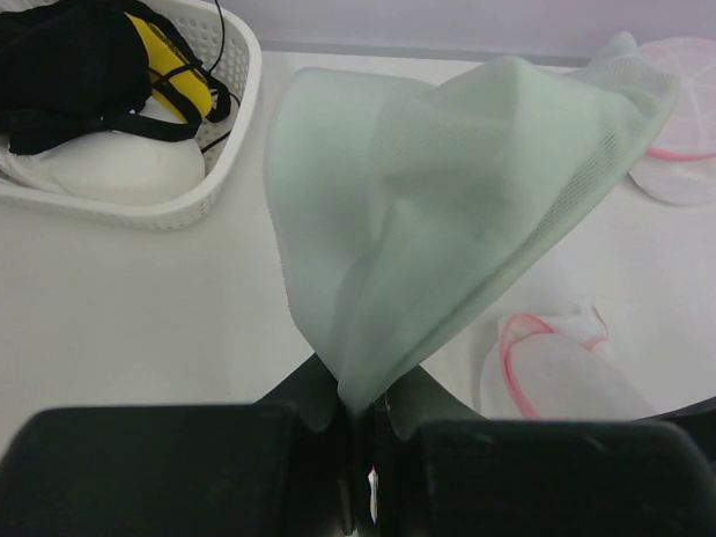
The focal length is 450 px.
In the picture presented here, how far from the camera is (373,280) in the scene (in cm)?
9.1

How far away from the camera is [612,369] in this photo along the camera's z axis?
1.503ft

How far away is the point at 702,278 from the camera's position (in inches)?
20.16

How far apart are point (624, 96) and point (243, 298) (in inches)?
15.19

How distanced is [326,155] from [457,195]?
28 mm

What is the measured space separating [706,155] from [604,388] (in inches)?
10.50

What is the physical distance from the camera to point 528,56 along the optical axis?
24.19 inches

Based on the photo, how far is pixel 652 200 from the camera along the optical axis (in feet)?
1.78

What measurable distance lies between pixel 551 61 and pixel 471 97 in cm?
63.2

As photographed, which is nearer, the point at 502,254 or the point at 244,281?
the point at 502,254

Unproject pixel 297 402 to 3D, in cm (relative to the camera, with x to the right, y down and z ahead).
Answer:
(-1.1, 2.3, 7.9)

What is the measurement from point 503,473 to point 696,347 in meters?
0.58

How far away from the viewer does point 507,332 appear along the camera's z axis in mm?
454

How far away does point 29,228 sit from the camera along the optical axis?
0.43 m

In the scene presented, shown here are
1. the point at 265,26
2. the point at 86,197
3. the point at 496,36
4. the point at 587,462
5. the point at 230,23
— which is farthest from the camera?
the point at 496,36

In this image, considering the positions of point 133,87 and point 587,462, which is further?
point 133,87

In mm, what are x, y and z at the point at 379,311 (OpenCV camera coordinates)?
(4, 9, 89)

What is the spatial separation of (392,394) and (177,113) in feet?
1.45

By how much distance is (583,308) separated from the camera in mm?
478

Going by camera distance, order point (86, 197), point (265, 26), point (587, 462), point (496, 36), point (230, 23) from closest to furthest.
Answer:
point (587, 462) → point (86, 197) → point (230, 23) → point (265, 26) → point (496, 36)

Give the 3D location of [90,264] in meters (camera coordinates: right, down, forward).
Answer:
(-0.252, -0.004, 0.425)

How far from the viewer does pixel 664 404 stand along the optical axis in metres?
0.45

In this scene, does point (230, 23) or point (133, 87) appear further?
point (230, 23)
